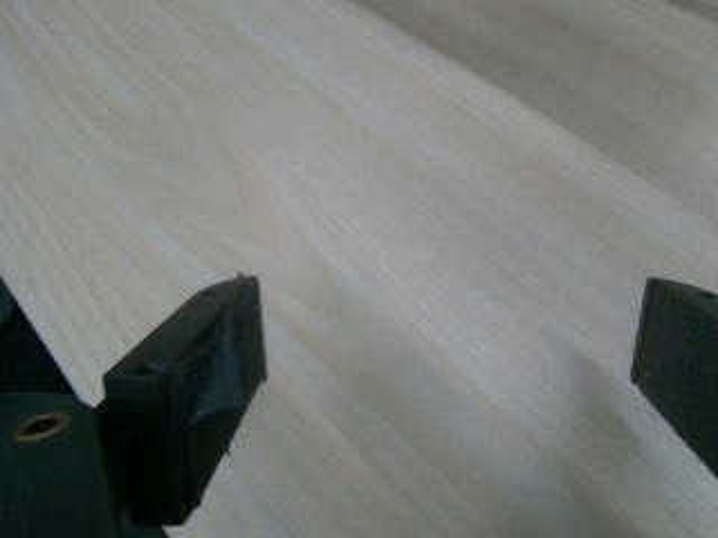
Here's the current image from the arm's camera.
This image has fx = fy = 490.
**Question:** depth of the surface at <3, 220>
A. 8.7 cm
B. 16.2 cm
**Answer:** B. 16.2 cm

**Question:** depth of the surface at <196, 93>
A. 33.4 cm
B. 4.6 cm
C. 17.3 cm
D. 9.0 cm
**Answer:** C. 17.3 cm

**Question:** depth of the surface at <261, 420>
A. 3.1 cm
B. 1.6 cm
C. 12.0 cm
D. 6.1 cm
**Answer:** C. 12.0 cm

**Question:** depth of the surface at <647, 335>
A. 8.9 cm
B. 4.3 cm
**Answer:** A. 8.9 cm

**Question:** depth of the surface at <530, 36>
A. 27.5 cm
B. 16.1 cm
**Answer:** B. 16.1 cm

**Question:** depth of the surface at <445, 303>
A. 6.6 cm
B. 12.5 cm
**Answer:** B. 12.5 cm

